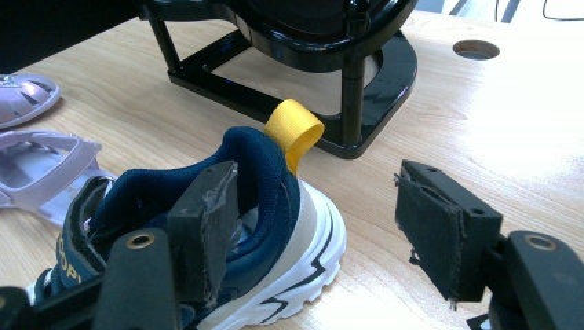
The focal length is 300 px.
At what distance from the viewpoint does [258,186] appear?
0.440 feet

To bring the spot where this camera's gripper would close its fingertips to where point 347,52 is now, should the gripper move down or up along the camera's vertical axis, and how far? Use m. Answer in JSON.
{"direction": "up", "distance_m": 0.076}

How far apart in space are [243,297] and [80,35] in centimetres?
59.5

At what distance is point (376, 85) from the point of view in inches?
11.96

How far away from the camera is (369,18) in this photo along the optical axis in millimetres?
182

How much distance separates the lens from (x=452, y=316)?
170 millimetres

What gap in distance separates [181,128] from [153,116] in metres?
0.046

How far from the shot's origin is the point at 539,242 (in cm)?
6.3

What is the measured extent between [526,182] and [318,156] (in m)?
0.159

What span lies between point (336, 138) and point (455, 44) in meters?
0.230

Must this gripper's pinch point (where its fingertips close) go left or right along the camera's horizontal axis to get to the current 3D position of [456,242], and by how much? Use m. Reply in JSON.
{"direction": "right", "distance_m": 0.030}

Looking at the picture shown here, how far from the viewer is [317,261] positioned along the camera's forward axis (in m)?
0.171

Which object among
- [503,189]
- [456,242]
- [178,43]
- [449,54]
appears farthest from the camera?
[178,43]

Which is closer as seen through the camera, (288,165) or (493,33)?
(288,165)

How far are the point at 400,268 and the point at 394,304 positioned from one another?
0.075ft

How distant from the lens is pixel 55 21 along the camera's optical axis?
513 millimetres

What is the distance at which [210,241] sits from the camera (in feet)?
0.238

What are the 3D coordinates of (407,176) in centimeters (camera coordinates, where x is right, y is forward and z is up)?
(3.7, 9.6, -0.4)

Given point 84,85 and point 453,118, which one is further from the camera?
point 84,85

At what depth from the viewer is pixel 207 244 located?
7.1cm

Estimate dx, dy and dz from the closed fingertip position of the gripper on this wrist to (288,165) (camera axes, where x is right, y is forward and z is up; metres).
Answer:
(-0.010, 0.029, 0.006)

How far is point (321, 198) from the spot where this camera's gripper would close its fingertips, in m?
0.080

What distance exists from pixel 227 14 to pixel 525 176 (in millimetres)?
265

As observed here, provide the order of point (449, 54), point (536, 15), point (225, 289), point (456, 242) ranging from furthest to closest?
point (536, 15), point (449, 54), point (225, 289), point (456, 242)

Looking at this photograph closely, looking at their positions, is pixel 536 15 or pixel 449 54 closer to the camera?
pixel 449 54

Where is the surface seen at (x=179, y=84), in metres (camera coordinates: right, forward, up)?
(-0.136, 0.365, 0.098)

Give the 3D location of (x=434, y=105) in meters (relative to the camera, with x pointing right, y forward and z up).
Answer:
(0.140, 0.292, 0.058)
